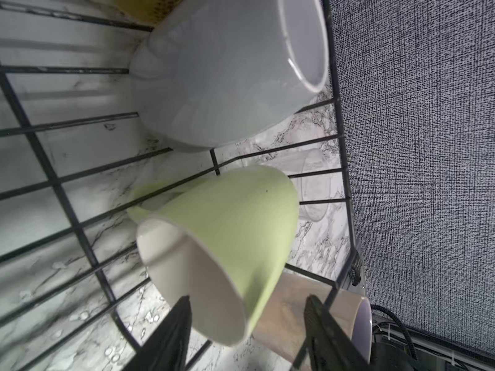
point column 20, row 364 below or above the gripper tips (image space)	below
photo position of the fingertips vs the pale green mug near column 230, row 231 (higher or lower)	lower
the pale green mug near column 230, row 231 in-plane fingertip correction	left by 6 mm / up by 26 mm
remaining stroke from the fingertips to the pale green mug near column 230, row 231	20 mm
